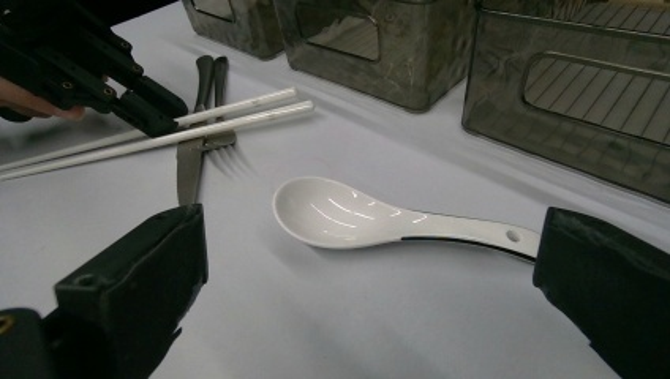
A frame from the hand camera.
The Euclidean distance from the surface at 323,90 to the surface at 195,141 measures 108 mm.
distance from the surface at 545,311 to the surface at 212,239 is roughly 166 mm
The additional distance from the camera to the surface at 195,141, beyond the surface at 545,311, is 115 mm.
